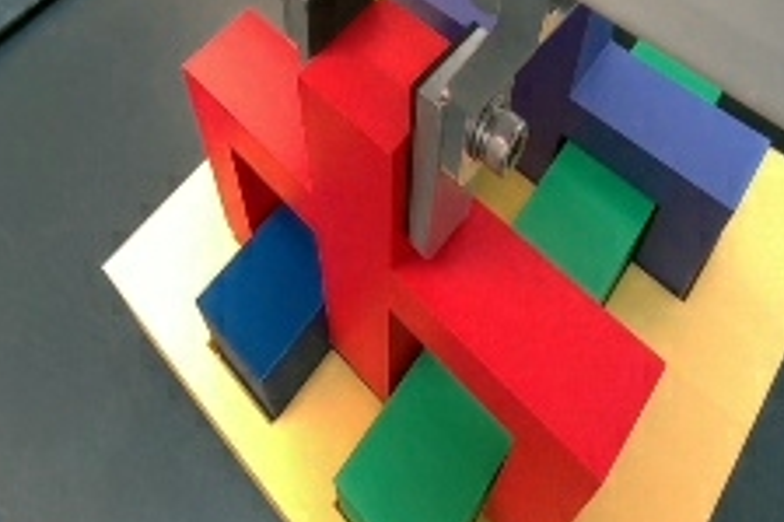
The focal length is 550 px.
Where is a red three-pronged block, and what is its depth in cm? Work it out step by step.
Pixel: (323, 134)
Opposite edges: (239, 21), (615, 455)
Apparent span = √((615 − 239)² + (455 − 21)²) = 574 px
Physical span ≈ 16.3 cm
Distance from the camera = focal length × physical span / apparent span = 550 × 16.3 / 574 = 15.6 cm
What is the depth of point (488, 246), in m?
0.156
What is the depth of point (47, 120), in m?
0.353
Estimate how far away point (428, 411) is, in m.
0.177
